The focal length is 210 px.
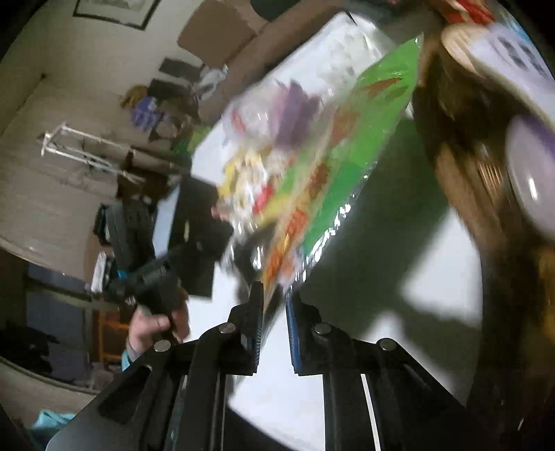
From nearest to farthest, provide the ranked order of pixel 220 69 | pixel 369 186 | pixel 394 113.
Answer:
pixel 394 113 → pixel 369 186 → pixel 220 69

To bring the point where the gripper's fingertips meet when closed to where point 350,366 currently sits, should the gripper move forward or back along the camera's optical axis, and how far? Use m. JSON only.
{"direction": "back", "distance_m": 0.071}

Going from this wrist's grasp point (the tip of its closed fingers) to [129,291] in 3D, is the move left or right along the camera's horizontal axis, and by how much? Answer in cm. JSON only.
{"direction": "left", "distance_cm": 16.1}

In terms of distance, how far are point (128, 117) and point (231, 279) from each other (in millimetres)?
2254

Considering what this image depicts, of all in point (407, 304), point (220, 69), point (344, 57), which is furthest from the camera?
point (220, 69)

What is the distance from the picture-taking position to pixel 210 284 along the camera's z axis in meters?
0.470

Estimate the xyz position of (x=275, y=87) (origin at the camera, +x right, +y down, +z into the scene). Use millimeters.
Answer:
(5, -224, 282)

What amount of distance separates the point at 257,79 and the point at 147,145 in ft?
4.909

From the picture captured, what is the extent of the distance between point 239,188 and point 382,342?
1.126ft

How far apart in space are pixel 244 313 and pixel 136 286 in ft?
0.557

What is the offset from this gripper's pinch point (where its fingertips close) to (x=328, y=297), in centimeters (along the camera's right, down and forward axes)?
(6.3, 4.0, 10.4)

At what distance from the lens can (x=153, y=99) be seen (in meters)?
1.527

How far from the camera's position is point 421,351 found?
0.439ft

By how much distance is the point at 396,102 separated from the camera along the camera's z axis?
9.2cm

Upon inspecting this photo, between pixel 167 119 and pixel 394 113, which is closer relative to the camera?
pixel 394 113

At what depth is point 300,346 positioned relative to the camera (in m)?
0.076

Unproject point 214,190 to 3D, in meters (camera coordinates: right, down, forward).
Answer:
(-0.150, -0.104, 0.540)

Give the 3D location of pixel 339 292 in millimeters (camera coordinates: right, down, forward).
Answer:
(75, 69, 223)

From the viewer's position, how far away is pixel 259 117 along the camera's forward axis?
29.4 centimetres

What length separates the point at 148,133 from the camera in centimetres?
177.8

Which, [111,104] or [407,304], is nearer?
[407,304]

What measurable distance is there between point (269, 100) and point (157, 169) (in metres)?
1.774

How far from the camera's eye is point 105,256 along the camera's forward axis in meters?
1.022

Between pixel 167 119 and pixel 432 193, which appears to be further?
pixel 167 119

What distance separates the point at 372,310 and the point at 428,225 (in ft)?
0.326

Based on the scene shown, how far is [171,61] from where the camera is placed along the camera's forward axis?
1.286 metres

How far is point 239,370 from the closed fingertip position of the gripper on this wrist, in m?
0.063
